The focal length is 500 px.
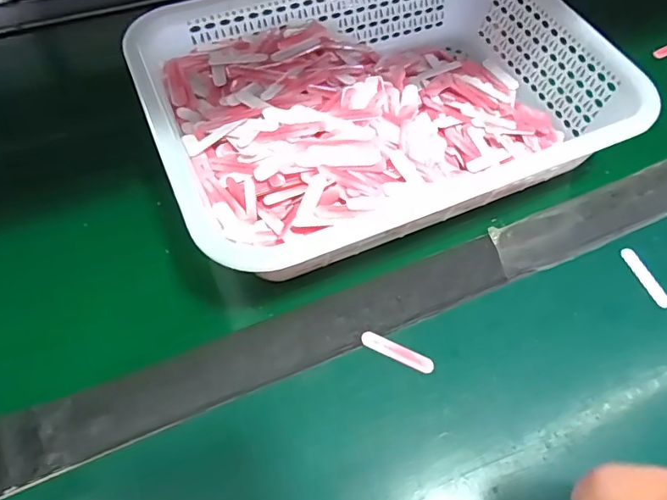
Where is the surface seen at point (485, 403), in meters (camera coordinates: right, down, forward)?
(0.099, 0.100, 0.320)

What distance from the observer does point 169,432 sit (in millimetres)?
303

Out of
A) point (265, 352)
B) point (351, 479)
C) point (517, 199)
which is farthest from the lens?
point (517, 199)

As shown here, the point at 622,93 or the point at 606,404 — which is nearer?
the point at 606,404

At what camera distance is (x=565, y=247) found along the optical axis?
381mm

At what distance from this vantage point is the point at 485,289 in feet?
1.184

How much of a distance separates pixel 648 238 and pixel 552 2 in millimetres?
221

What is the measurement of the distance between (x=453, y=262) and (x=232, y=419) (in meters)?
0.188

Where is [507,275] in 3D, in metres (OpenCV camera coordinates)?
(0.131, 0.019, 0.369)

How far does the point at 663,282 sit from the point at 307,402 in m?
0.279

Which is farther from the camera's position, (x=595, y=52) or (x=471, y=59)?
(x=471, y=59)

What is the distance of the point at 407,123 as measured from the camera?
14.29 inches

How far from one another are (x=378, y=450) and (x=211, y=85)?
0.299 m

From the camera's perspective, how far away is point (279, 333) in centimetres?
34.7

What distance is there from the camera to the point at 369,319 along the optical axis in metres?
0.349

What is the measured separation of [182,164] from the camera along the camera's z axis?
1.075ft

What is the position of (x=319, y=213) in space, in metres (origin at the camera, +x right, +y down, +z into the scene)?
(-0.009, -0.024, 0.328)

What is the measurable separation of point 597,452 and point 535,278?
0.400ft

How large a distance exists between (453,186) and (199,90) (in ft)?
0.701

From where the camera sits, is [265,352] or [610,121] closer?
[265,352]

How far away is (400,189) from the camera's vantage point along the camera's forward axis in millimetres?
344

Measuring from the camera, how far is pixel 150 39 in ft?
1.339

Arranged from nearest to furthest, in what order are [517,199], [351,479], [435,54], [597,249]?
[351,479] → [597,249] → [517,199] → [435,54]
